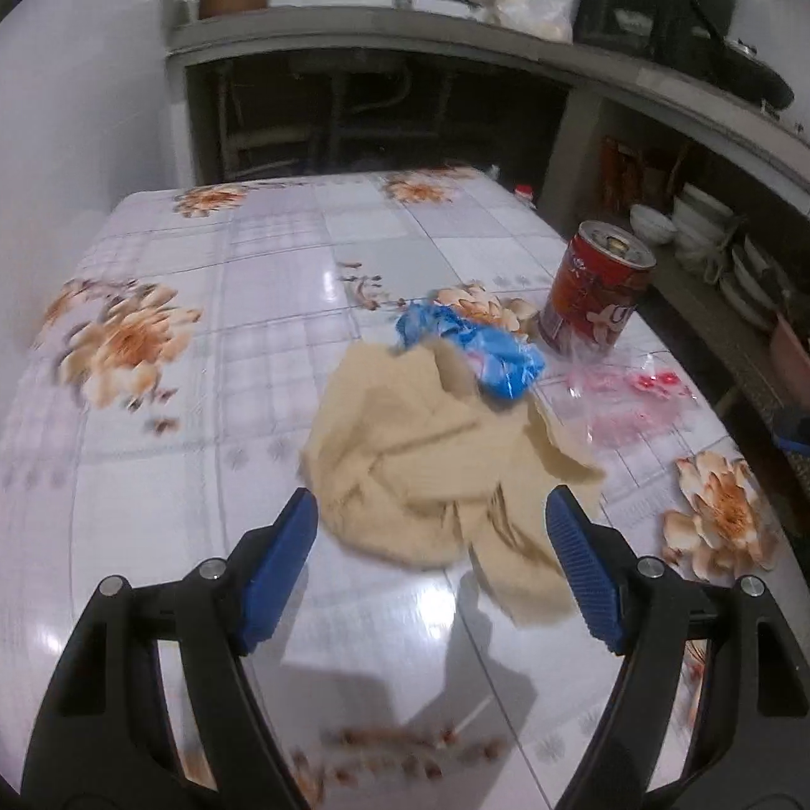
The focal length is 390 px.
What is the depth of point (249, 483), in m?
0.180
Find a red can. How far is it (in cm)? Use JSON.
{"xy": [605, 268], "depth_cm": 21.9}
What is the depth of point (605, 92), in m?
0.615
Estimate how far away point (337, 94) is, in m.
0.881
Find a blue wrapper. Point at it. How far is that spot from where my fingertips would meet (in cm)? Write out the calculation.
Where the fingertips would meet: at (431, 498), depth ≈ 13.1 cm
Blue wrapper: at (509, 364), depth ≈ 22.1 cm
Ahead = object depth - fingertip depth = 22.1 - 13.1 = 9.0 cm
Right of the fingertips ≈ 4.5 cm
Down from the fingertips ≈ -5.4 cm
Distance = √(ahead² + right² + down²) = √(9.0² + 4.5² + (-5.4)²) = 11.4 cm
